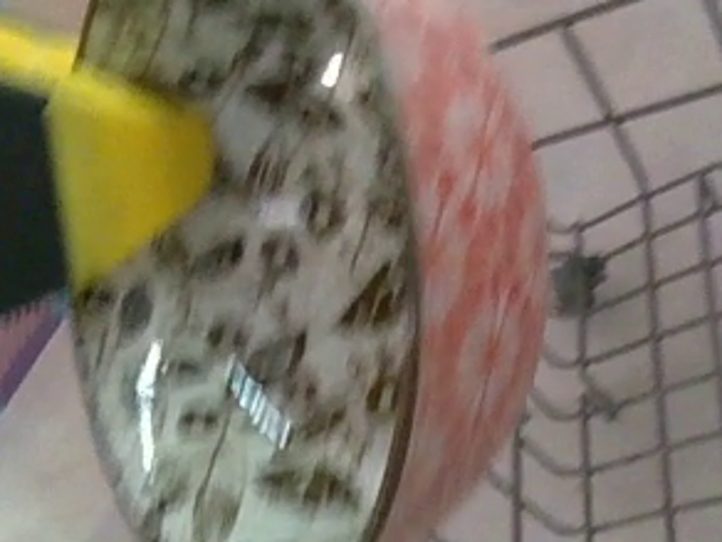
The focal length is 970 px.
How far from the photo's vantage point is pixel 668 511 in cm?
43.9

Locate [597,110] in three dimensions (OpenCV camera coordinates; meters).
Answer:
(0.149, -0.100, 0.608)

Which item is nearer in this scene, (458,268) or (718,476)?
(458,268)

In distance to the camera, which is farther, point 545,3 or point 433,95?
point 545,3

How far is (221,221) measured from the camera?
0.676 ft

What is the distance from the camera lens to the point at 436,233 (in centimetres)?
11.3

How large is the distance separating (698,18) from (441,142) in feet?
1.81

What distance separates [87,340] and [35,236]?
0.108ft

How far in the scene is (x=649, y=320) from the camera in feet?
1.66

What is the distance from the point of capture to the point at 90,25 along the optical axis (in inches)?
7.29

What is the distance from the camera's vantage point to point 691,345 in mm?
483

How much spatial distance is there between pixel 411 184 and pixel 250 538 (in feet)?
0.29

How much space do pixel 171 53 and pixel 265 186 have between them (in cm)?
3.1

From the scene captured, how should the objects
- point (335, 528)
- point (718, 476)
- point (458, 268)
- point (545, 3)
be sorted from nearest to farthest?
1. point (458, 268)
2. point (335, 528)
3. point (718, 476)
4. point (545, 3)

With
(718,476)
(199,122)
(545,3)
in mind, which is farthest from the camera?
(545,3)

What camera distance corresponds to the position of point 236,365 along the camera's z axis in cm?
20.5

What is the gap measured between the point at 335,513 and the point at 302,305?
0.159 feet

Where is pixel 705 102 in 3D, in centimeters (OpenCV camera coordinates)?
(20.5, -10.0, 56.9)

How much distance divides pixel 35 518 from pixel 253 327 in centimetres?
55.9

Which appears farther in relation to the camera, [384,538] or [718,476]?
[718,476]

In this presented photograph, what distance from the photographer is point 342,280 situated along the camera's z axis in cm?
20.0

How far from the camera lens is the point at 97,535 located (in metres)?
0.65

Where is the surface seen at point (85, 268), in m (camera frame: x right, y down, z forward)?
(-0.049, 0.000, 0.183)
